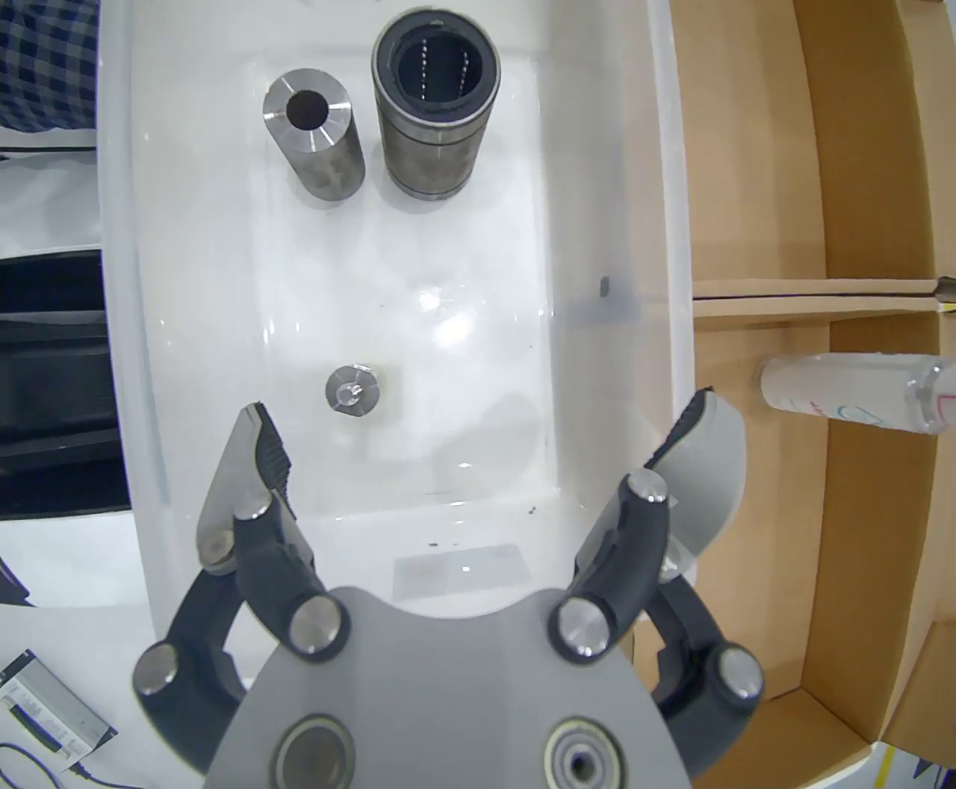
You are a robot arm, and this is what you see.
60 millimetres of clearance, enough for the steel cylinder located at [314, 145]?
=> Yes
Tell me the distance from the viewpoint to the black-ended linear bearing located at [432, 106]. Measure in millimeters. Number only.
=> 137
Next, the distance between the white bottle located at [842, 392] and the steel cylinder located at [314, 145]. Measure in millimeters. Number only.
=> 298
